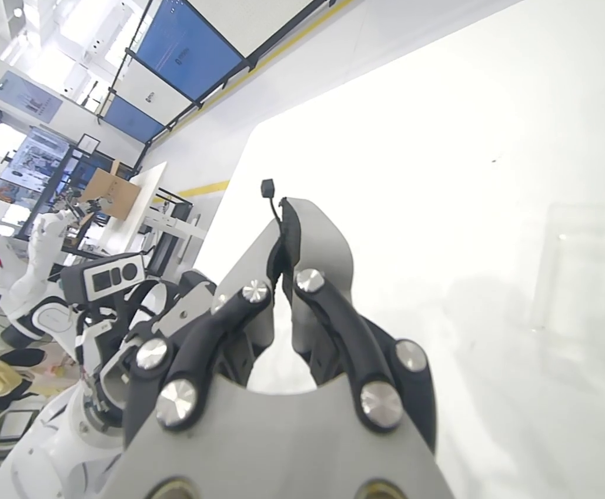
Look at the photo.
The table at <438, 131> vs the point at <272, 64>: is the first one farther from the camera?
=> No.
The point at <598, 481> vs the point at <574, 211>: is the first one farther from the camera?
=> No.
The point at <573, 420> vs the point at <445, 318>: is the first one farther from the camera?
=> No.
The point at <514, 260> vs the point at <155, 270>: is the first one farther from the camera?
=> No.
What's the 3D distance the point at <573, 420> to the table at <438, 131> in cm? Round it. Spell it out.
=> Twenty-nine centimetres.
